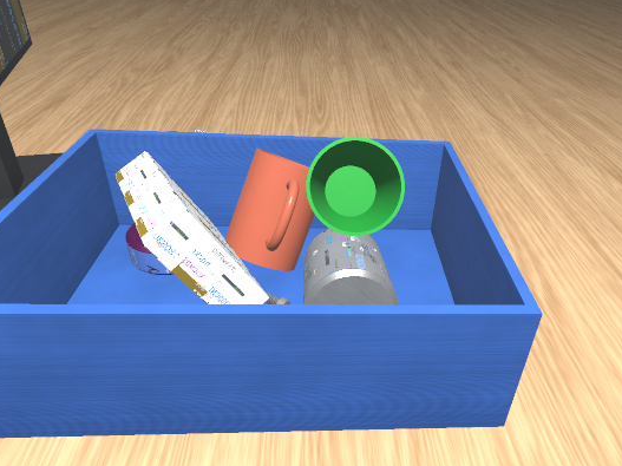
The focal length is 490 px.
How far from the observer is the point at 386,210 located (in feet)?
1.418

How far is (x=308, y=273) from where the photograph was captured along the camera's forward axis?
407mm

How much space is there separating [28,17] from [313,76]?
1.040 meters

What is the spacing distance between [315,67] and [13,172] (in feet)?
2.632

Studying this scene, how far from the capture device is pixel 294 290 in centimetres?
51.9

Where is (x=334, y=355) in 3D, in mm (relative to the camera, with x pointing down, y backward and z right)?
(84, -334, 17)

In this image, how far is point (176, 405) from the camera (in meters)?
0.364

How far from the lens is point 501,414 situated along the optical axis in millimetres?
367

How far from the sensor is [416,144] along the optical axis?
55.8cm

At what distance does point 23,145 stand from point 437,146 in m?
0.652

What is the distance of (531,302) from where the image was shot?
1.050 ft

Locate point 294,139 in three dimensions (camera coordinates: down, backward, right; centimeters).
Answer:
(-10.4, -56.1, -1.6)

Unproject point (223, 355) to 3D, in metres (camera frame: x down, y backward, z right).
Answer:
(0.082, -0.336, -0.057)

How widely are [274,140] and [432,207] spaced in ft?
0.678

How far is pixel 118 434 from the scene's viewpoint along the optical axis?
1.254ft

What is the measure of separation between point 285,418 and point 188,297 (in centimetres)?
18.9

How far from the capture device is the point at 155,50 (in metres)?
1.385
